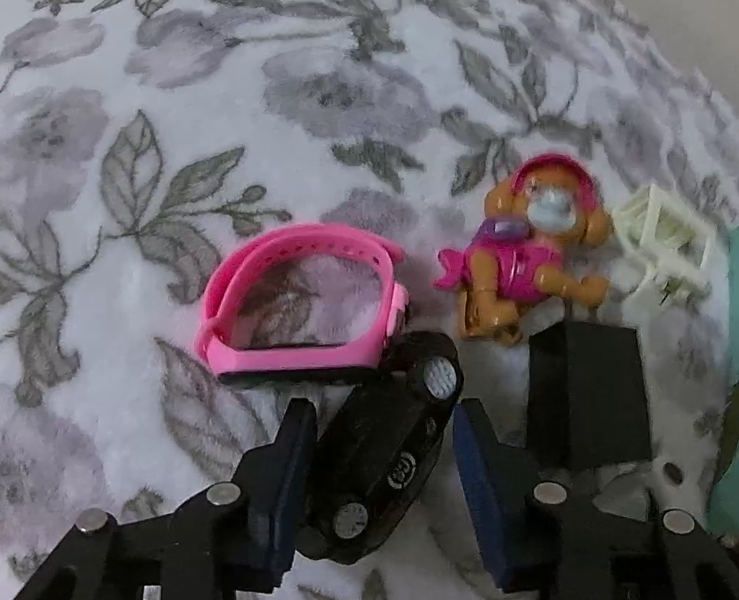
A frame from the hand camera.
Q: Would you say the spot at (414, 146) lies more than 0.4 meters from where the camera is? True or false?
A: False.
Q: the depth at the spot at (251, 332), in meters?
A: 0.138 meters.
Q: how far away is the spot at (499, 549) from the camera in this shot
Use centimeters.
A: I'd say 6.9 centimeters.
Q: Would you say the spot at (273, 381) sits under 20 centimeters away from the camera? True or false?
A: True.
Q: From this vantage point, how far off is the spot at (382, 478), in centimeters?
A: Roughly 10.5 centimeters from the viewpoint.
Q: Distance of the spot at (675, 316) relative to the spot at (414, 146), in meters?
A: roughly 0.153 meters
